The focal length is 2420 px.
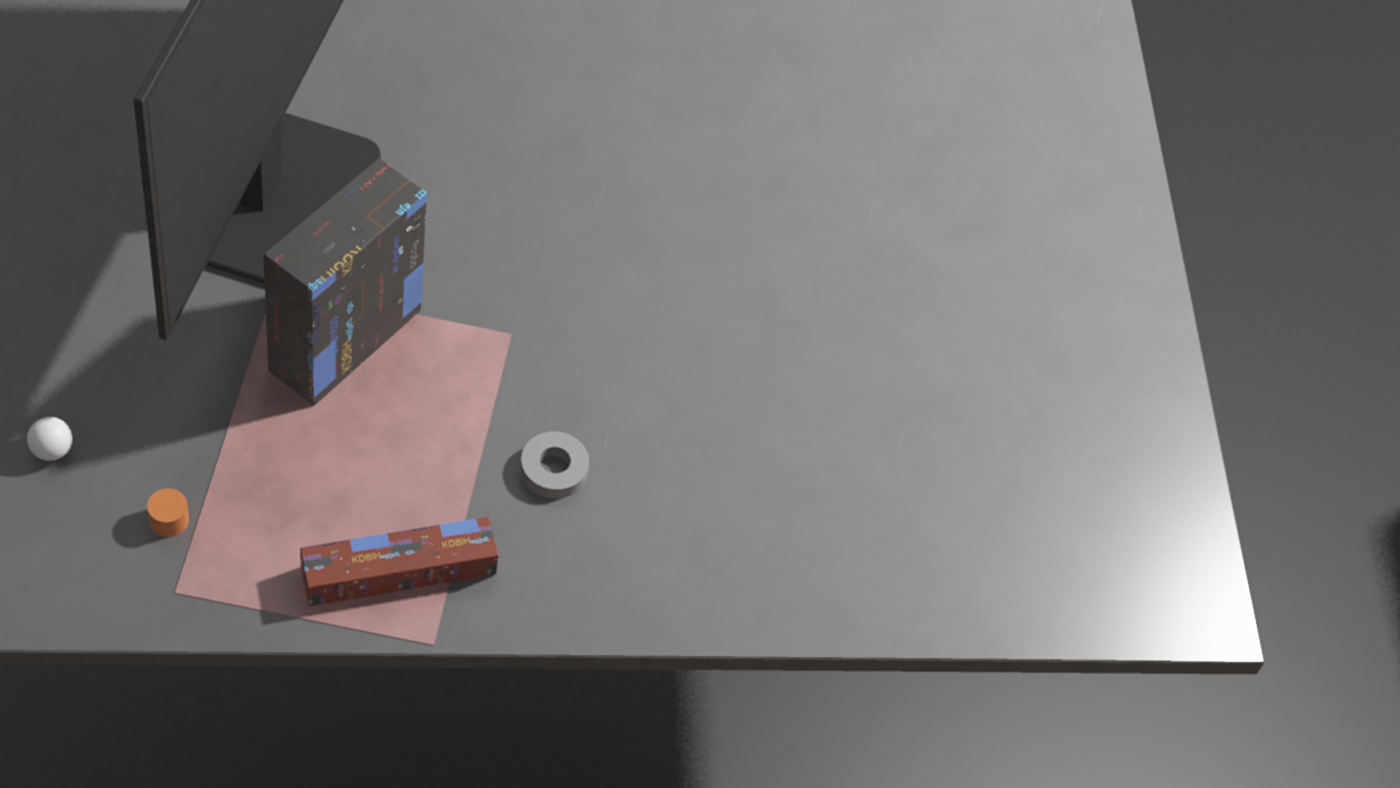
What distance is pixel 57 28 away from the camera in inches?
106.64

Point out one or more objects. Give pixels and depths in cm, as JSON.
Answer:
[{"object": "ball", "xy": [49, 438], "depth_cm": 237.5}, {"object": "cylinder", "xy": [168, 512], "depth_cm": 235.8}]

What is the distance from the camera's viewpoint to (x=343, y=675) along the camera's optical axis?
3.34 metres

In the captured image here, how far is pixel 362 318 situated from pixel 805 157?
1.905 ft

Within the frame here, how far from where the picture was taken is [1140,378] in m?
2.63

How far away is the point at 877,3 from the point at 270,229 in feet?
2.60

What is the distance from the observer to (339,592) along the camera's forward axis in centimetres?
234.4

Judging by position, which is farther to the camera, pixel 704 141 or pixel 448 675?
pixel 448 675

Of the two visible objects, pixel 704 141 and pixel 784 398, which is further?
pixel 704 141

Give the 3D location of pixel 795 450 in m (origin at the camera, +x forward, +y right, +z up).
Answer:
(2.524, 0.100, -0.059)

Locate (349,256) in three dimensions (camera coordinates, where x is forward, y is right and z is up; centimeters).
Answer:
(233.6, -33.9, 13.3)

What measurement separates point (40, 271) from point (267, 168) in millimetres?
259

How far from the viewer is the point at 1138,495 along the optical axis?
2547mm

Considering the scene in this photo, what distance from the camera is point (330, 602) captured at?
235.7 centimetres

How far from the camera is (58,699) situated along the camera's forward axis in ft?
10.73

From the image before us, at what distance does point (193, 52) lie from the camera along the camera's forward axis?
84.46 inches

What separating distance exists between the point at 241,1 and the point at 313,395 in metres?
0.43
